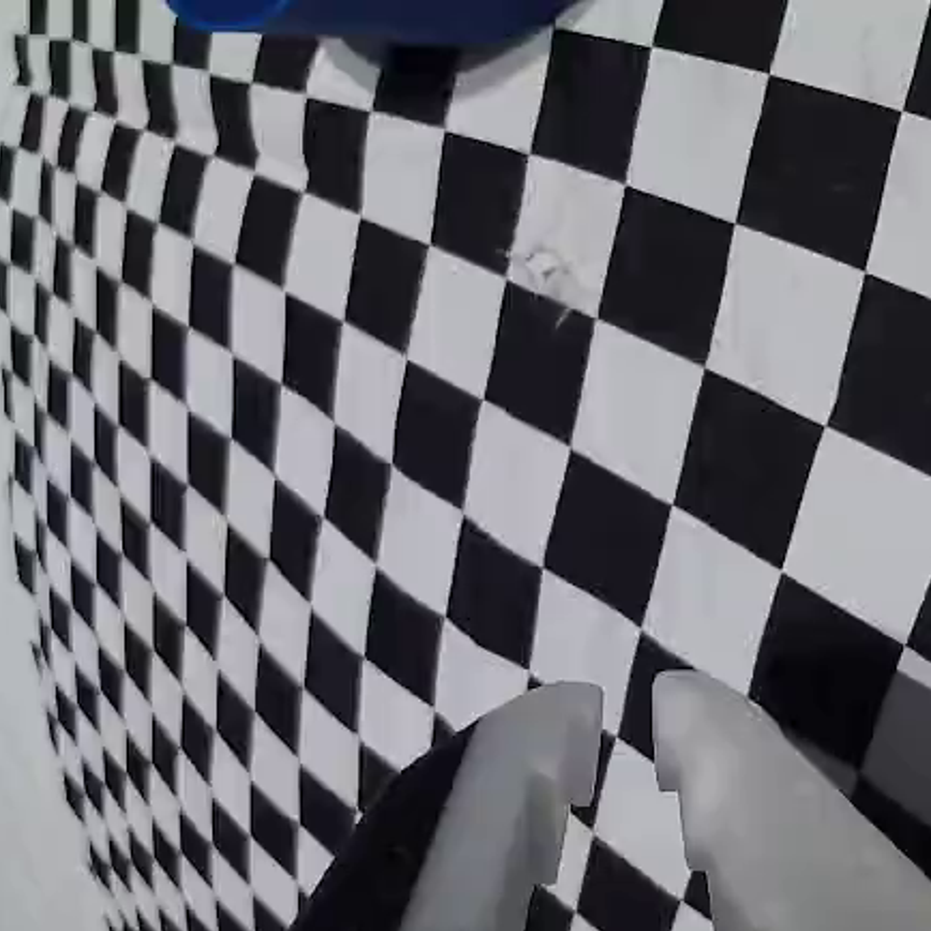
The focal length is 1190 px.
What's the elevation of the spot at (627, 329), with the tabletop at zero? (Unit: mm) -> It's 0 millimetres up.
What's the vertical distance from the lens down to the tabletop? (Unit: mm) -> It's 122 millimetres up.
